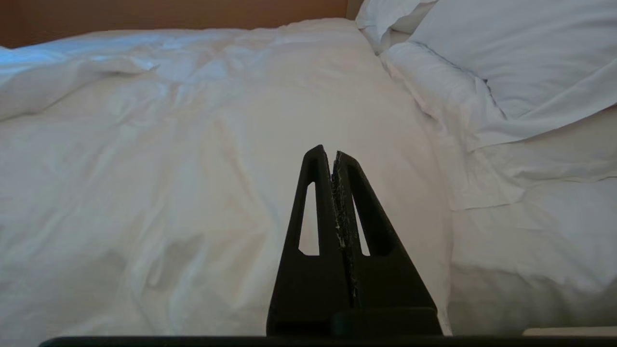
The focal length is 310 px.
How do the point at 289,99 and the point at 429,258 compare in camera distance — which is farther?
the point at 289,99

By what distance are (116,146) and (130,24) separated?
2.300m

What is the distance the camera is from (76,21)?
7.412 ft

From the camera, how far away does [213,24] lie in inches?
91.10

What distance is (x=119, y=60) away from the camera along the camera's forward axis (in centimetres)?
95.7

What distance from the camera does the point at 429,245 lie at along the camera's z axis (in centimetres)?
34.3

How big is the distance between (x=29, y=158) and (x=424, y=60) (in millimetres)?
848

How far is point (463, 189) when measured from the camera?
0.455 m

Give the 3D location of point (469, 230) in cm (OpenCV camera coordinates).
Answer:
(21.3, 7.5, 41.7)

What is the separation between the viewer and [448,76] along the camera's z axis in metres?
0.658

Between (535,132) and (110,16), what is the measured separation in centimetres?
276.1

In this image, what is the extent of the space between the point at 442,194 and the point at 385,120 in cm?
12.1

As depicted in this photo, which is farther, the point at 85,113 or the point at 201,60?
the point at 201,60

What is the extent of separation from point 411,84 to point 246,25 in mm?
1950

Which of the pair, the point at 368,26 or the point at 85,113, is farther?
the point at 368,26

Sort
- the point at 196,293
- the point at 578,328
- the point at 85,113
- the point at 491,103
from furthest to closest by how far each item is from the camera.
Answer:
the point at 85,113 > the point at 491,103 > the point at 578,328 > the point at 196,293

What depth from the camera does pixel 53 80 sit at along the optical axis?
732 mm

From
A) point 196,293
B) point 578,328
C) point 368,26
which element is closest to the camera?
point 196,293

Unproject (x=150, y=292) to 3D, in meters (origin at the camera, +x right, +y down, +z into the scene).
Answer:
(-0.171, 0.125, 0.330)

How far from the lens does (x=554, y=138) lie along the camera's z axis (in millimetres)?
440

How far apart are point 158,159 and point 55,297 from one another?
0.212 metres

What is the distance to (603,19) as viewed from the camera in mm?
390

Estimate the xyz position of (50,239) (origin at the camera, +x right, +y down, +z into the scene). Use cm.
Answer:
(-31.3, 7.9, 37.2)
